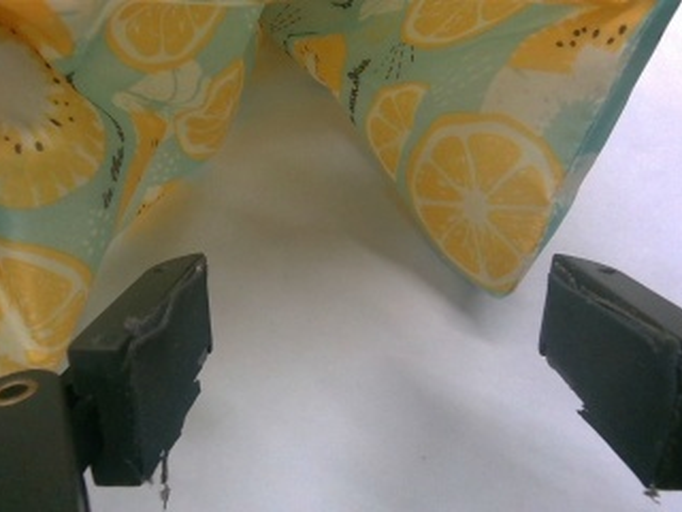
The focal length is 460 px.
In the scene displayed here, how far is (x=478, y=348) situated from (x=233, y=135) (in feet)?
0.41

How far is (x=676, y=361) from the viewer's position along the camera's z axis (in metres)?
0.07

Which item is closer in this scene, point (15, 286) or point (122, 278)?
point (15, 286)

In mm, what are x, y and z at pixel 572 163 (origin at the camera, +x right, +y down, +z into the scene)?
(56, -22, 112)

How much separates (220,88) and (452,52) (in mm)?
73

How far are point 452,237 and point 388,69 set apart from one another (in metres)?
0.06

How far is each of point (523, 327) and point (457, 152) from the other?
0.200 feet

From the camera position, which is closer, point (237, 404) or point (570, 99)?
point (570, 99)

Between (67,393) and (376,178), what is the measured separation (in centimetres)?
13.6

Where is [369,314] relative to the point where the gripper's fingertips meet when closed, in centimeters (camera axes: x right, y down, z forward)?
(0.2, 1.3, 3.9)

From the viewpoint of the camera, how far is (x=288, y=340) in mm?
147

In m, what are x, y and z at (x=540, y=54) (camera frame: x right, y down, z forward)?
(0.047, -0.047, 0.109)

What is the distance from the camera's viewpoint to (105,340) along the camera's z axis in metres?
0.07

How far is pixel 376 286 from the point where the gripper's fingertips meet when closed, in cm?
4.4

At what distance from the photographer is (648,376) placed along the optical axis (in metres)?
0.07

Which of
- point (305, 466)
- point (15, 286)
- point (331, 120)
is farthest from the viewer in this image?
point (331, 120)

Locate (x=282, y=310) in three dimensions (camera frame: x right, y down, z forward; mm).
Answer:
(-19, 18, 153)

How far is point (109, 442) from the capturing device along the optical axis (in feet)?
0.22

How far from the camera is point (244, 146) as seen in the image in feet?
0.62

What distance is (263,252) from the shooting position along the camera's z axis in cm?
16.3

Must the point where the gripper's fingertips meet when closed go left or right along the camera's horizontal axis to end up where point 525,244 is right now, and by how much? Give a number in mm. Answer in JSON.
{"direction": "right", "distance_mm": 42}

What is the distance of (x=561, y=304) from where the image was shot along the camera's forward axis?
0.09 metres

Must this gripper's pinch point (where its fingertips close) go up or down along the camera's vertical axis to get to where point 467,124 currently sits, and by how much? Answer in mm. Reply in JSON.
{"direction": "up", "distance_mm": 42}

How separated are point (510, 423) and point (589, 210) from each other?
0.09m

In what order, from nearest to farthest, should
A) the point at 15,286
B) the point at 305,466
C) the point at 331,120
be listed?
the point at 15,286
the point at 305,466
the point at 331,120

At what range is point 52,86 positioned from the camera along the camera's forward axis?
0.09 metres

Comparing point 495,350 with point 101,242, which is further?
point 495,350
